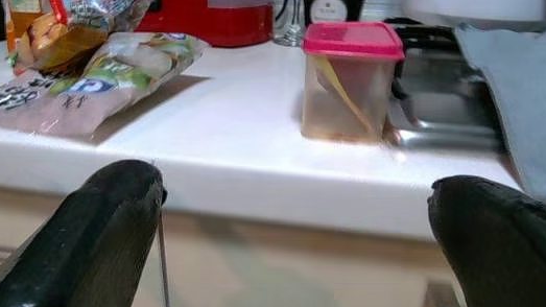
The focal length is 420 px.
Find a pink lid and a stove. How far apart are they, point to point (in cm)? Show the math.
Pink lid: at (353, 39), depth ≈ 27.5 cm
Stove: at (445, 113), depth ≈ 29.8 cm
Gap in the image plane ≈ 8.4 cm
Depth gap = 29.8 - 27.5 = 2.3 cm
Total distance = sqrt(gap in the image plane^2 + depth gap^2) = sqrt(8.4^2 + 2.3^2) = 8.7 cm
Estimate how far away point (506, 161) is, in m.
0.26
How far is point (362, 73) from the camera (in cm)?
26.7
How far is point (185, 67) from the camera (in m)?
0.37
